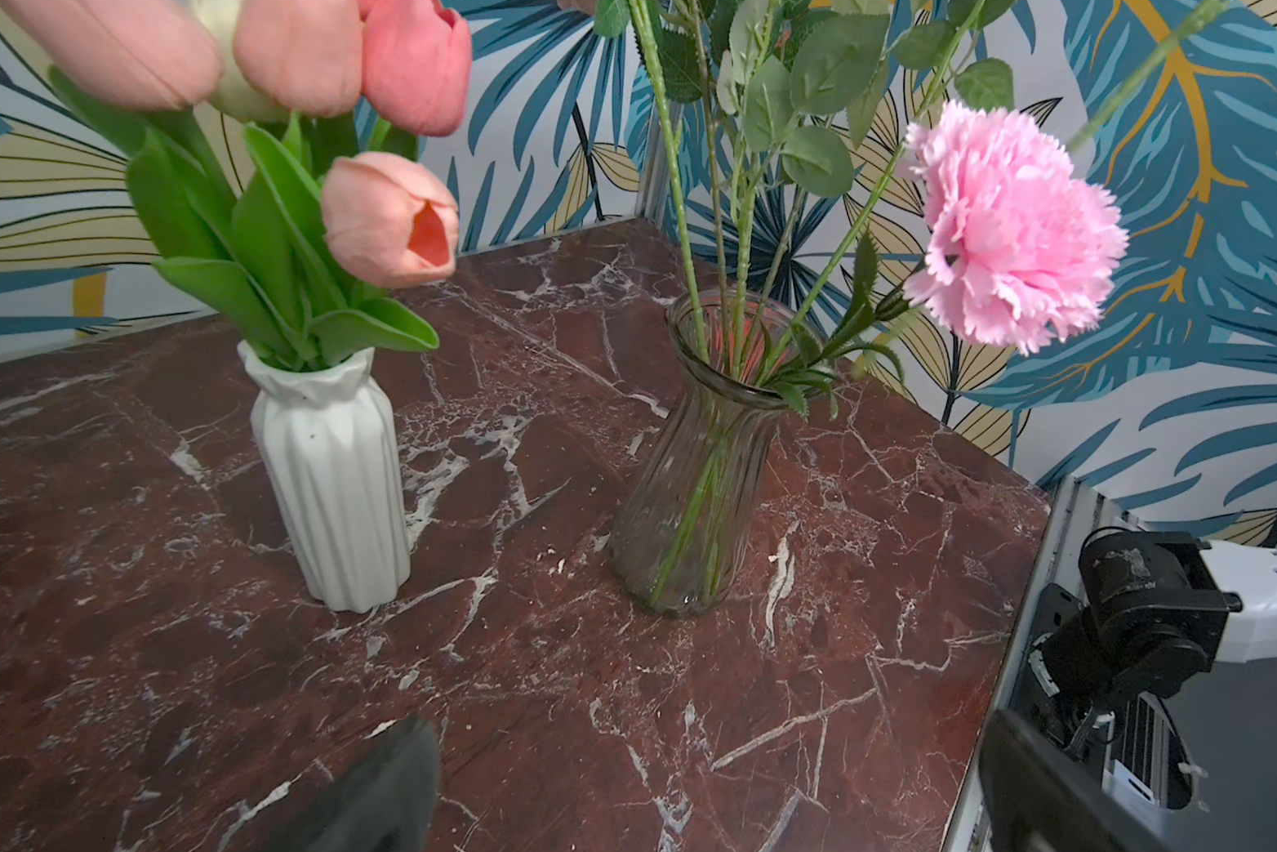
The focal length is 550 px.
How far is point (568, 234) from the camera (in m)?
0.794
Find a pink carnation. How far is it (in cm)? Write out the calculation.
Location: (1025, 250)
Edges: (1015, 345), (1016, 112)
Size in pixels = √((1016 − 1015)² + (345 − 112)²) = 233 px
True size ≈ 6.4 cm
Depth = focal length × true size / size in pixels = 550 × 6.4 / 233 = 15.1 cm
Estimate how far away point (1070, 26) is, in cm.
54.6
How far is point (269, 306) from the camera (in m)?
0.221
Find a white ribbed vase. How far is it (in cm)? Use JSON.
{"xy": [322, 427], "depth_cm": 26.4}
